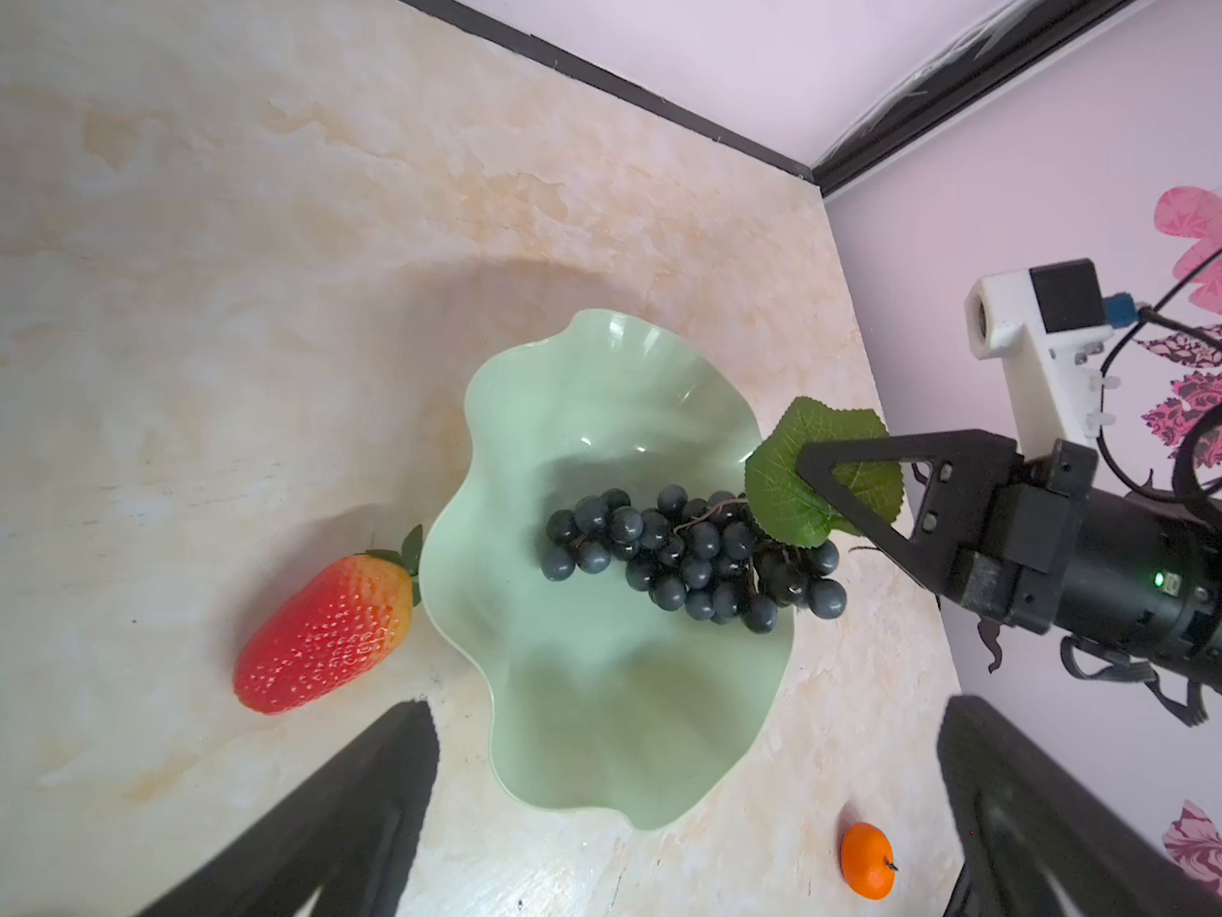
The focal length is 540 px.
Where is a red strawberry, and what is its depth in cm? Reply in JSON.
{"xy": [341, 624], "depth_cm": 19.7}
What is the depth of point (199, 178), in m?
0.22
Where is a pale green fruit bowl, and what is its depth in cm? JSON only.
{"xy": [635, 694], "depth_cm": 29.4}
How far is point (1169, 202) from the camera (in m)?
0.52
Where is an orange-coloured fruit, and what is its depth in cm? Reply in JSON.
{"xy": [869, 867], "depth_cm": 38.8}
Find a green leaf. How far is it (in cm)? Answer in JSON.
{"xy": [795, 514], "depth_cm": 24.9}
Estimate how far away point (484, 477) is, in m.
0.23
